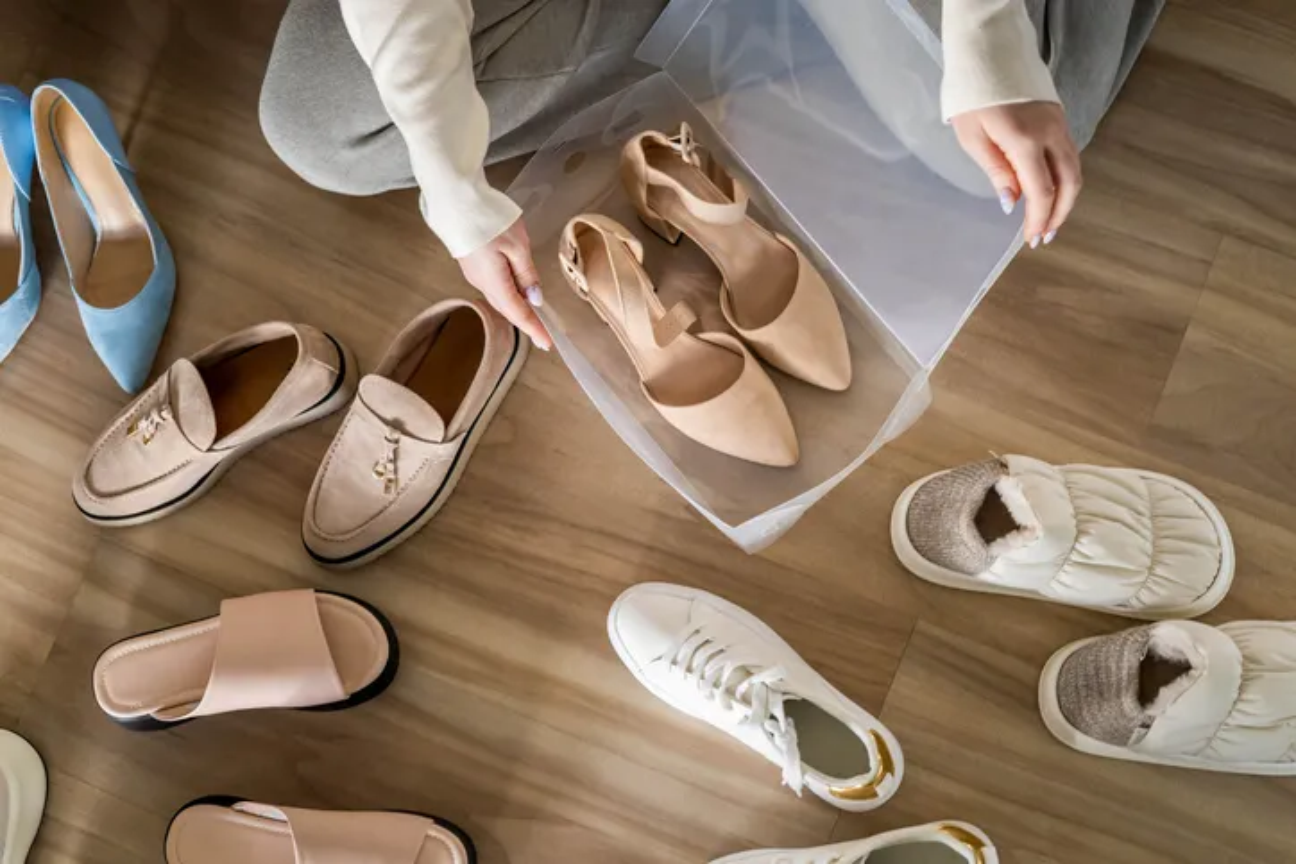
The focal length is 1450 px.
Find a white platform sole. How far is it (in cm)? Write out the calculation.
Position in the image: (989, 587)
Opposite edges: (895, 551), (1232, 566)
Span in the image = √((1232 − 895)² + (566 − 551)²) = 337 px
True span ≈ 26.3 cm
Depth = focal length × true span ÷ span in the image = 1450 × 26.3 ÷ 337 = 113.2 cm
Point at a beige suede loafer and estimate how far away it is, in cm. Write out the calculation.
Position in the image: (212, 419)
Opposite edges: (76, 501), (341, 344)
Span in the image = √((341 − 76)² + (501 − 344)²) = 308 px
True span ≈ 24.5 cm
Depth = focal length × true span ÷ span in the image = 1450 × 24.5 ÷ 308 = 115.3 cm
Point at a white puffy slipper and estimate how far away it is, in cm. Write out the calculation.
Position in the image: (1067, 535)
Opposite edges: (892, 514), (1232, 557)
Span in the image = √((1232 − 892)² + (557 − 514)²) = 343 px
True span ≈ 26.0 cm
Depth = focal length × true span ÷ span in the image = 1450 × 26.0 ÷ 343 = 109.9 cm
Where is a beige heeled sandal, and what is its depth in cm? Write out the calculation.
Position in the image: (740, 256)
Opposite edges: (638, 136), (849, 385)
Span in the image = √((849 − 638)² + (385 − 136)²) = 326 px
True span ≈ 25.4 cm
Depth = focal length × true span ÷ span in the image = 1450 × 25.4 ÷ 326 = 113.0 cm
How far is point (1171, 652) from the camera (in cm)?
106.9
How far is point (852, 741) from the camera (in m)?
1.11
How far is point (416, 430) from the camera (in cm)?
112.8
